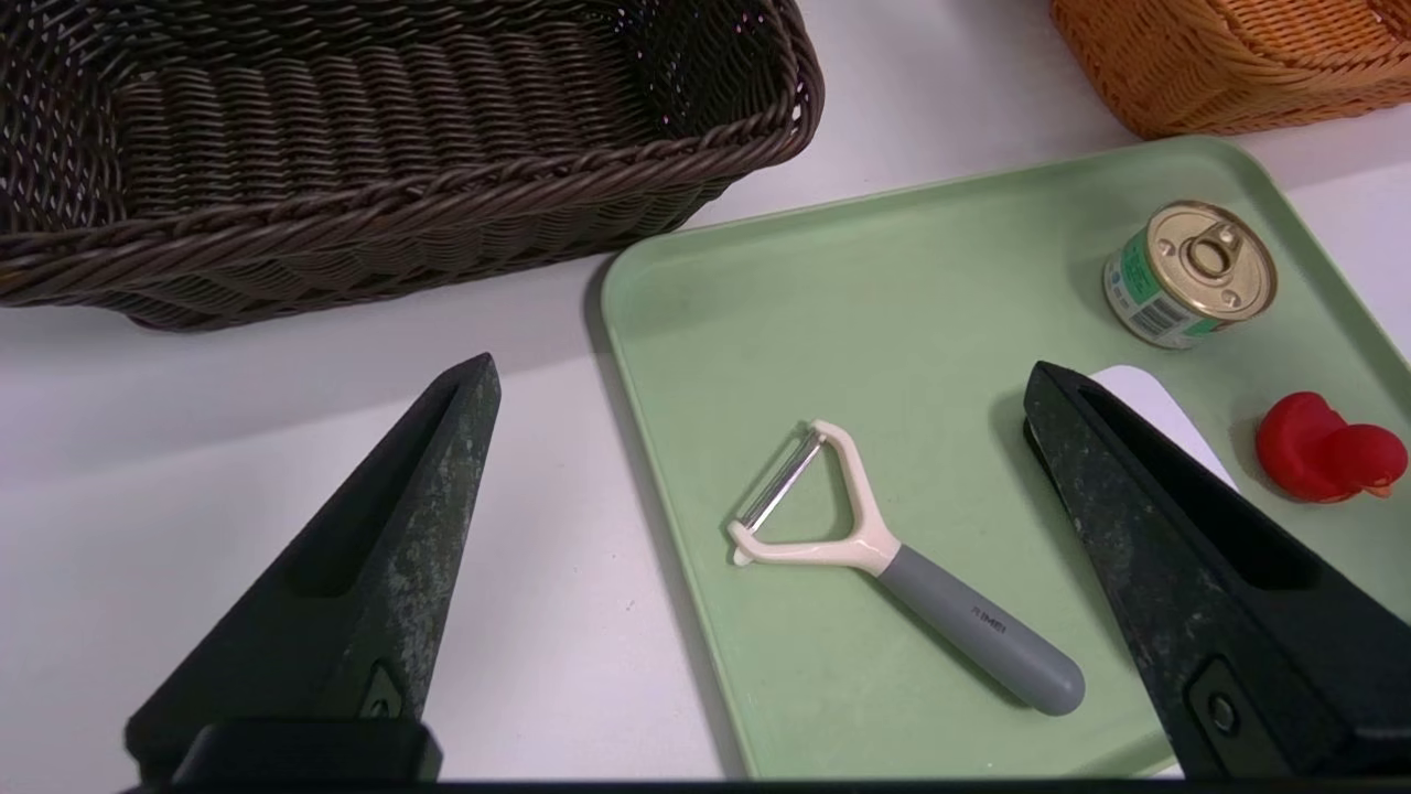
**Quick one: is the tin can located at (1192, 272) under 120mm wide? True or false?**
True

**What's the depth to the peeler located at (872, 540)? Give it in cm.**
27.7cm

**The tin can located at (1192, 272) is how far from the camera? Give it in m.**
0.328m

